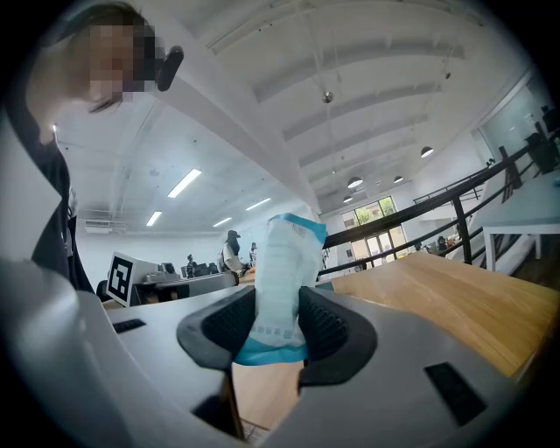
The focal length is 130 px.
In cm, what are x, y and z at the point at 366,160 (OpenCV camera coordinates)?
(382.6, -270.7, 483.8)

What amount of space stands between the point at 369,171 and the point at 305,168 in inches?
149.84

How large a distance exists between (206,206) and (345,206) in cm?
754.6

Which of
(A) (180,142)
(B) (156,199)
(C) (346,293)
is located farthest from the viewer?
(B) (156,199)

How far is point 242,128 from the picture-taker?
1133 mm

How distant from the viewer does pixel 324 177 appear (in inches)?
227.27

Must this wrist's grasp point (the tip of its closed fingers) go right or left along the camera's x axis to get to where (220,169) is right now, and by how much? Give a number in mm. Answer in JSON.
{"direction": "left", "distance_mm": 1788}

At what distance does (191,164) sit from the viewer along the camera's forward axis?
3.11m

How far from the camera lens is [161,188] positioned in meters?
3.43

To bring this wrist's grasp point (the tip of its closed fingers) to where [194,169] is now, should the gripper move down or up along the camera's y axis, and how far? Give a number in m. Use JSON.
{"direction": "up", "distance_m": 1.106}

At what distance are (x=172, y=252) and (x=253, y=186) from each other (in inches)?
195.14

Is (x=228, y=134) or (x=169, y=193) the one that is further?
(x=169, y=193)

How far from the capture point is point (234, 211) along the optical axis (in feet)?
22.50

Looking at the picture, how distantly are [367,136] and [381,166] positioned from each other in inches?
110.86

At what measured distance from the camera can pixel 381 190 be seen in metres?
6.07

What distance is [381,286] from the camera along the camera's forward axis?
0.48 m

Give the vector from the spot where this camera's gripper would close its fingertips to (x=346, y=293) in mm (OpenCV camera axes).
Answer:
(338, 292, 454)

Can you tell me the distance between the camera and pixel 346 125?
3.25 meters

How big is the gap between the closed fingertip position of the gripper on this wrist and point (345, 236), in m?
0.92

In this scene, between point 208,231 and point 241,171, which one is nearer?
point 241,171

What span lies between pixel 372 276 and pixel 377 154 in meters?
6.37

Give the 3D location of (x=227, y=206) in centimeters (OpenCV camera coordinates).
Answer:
(-255.1, -85.3, 648.7)

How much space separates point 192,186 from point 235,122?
3.99 metres

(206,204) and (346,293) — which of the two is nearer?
(346,293)

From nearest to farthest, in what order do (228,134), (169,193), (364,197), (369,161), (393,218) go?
(393,218), (228,134), (169,193), (369,161), (364,197)

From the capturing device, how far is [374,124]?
3.25 m

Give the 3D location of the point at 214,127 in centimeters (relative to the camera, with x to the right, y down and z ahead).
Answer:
(-58.3, -88.2, 100.2)
